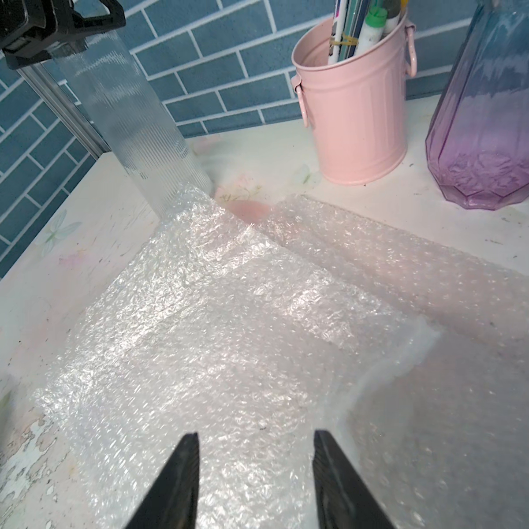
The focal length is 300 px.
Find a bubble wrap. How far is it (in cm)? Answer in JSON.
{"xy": [227, 342], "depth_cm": 26.7}
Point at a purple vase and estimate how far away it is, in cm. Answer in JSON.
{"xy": [506, 129], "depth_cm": 19.6}
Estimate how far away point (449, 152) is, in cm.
22.0
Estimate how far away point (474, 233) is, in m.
0.237
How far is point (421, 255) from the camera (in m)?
0.244
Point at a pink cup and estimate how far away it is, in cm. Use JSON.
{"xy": [351, 94], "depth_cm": 24.5}
